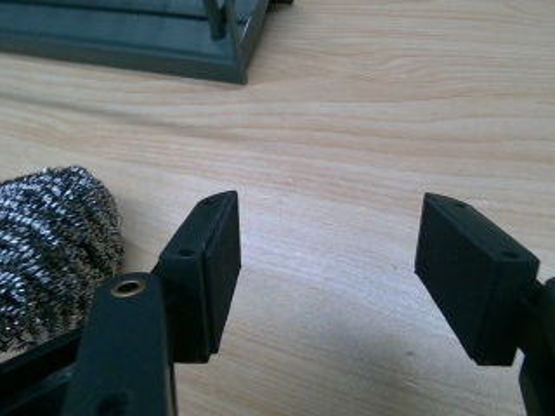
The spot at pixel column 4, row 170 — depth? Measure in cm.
19.8 cm, roughly.

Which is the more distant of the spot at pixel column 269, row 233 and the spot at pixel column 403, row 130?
The more distant is the spot at pixel column 403, row 130.

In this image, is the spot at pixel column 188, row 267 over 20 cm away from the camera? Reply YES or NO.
NO

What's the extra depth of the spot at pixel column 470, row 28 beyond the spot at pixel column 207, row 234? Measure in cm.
Roughly 13.9 cm.

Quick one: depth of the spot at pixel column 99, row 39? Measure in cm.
The depth is 23.5 cm.

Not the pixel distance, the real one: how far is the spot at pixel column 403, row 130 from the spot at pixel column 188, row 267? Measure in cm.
Approximately 13.9 cm.

